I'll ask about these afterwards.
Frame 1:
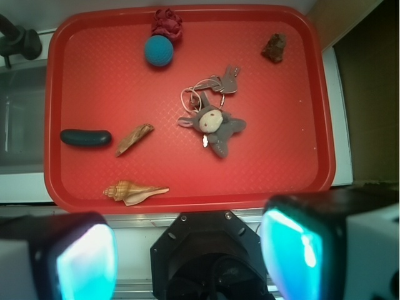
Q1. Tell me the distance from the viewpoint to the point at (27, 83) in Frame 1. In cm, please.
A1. 30.8 centimeters

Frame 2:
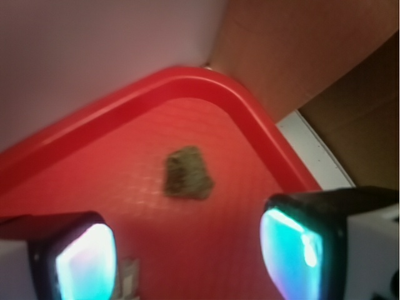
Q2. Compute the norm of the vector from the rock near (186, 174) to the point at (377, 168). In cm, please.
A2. 14.5 centimeters

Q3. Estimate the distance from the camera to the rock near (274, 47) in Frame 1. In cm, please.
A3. 29.0 centimeters

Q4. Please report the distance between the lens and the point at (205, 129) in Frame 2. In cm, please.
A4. 15.8 centimeters

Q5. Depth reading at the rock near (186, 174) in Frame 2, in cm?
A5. 11.3 centimeters

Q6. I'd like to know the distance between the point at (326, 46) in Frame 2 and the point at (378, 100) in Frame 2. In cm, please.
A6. 6.6 centimeters

